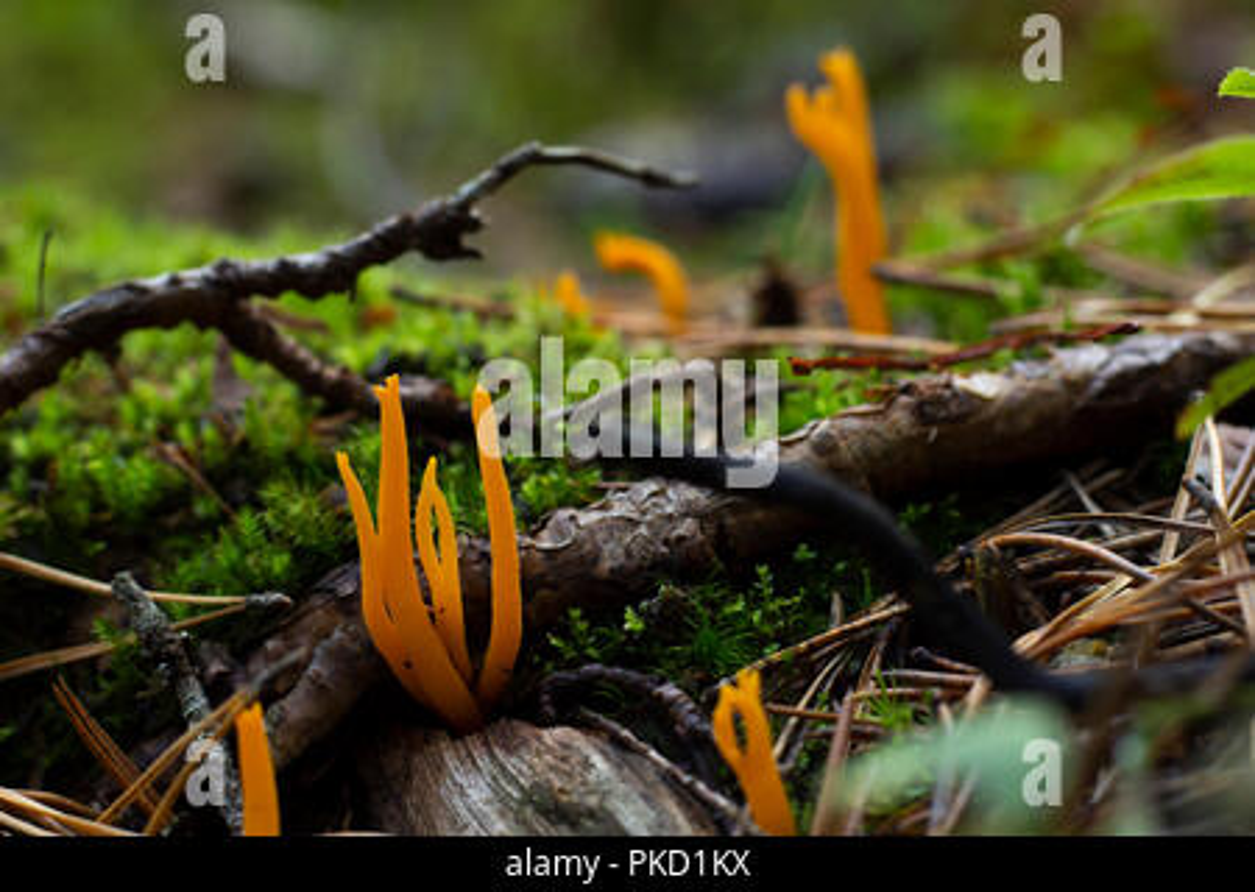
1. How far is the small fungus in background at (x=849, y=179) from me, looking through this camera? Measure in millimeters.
Roughly 287 mm.
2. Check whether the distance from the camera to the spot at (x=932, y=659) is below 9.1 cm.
No.
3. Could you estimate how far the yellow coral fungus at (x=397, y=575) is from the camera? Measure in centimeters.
Roughly 18.1 cm.
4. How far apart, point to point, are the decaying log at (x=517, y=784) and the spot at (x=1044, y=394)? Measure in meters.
Roughly 0.103 m.
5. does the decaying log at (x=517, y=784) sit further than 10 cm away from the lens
Yes.
